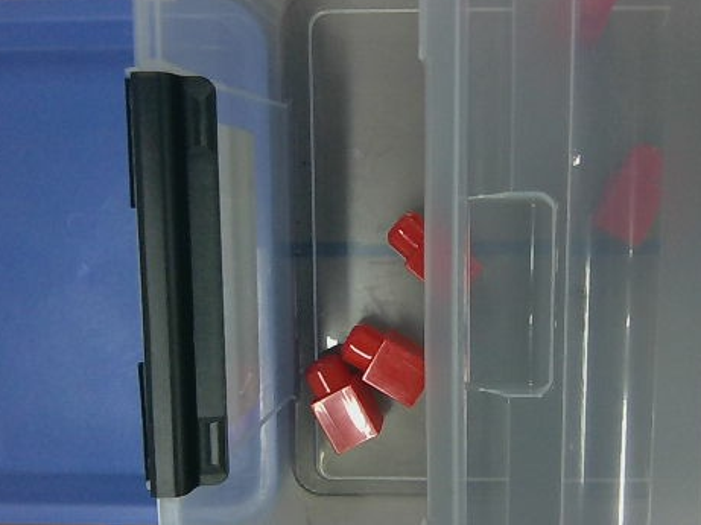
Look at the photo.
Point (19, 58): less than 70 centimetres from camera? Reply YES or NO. YES
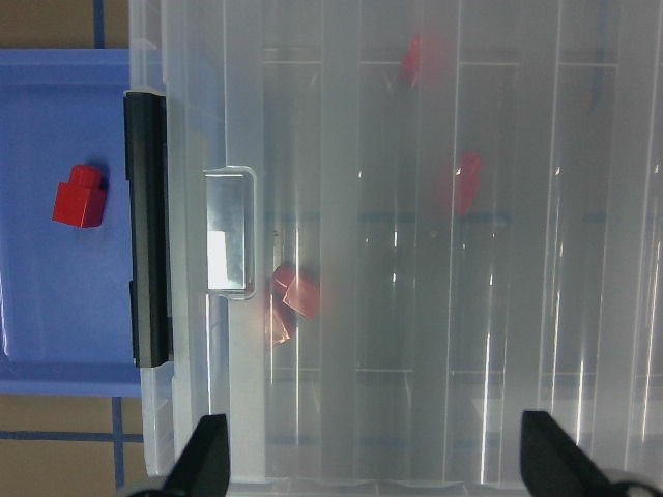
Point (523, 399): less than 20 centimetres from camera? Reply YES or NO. NO
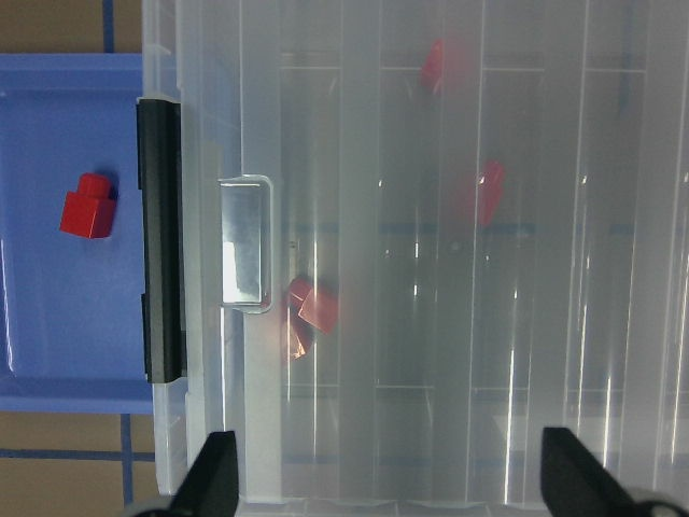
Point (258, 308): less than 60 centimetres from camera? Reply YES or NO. YES
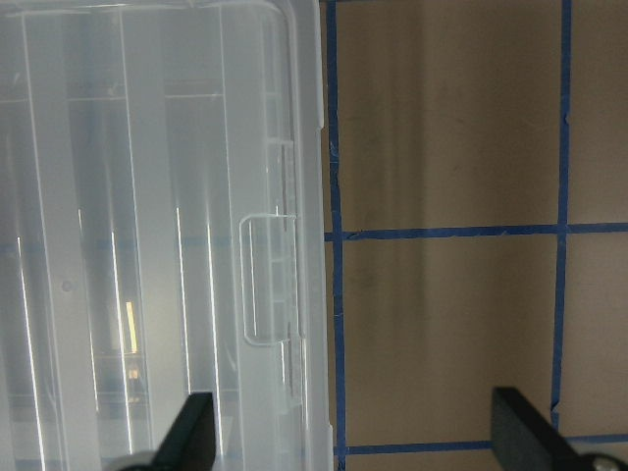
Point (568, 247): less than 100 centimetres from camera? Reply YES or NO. YES
